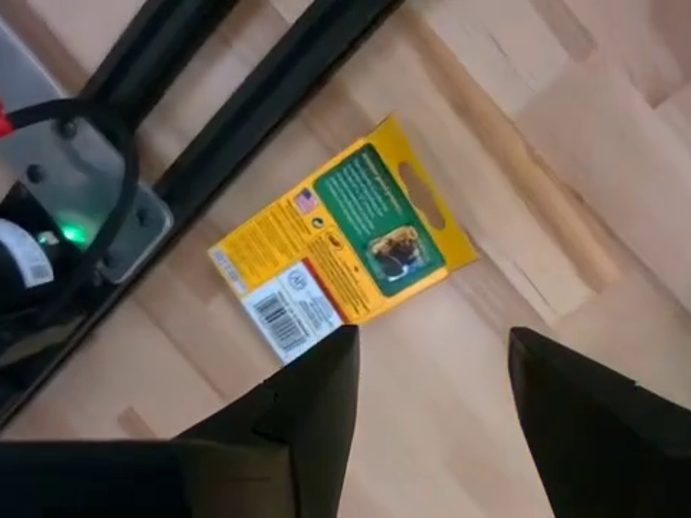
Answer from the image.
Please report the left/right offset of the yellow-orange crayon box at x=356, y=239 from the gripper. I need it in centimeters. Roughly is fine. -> Laterally, the yellow-orange crayon box at x=356, y=239 lies away from the gripper tips by 3 centimeters to the left.
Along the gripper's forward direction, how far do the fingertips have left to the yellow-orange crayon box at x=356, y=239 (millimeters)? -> Along the tool axis, the yellow-orange crayon box at x=356, y=239 sits beyond the tool tip by 116 millimeters.
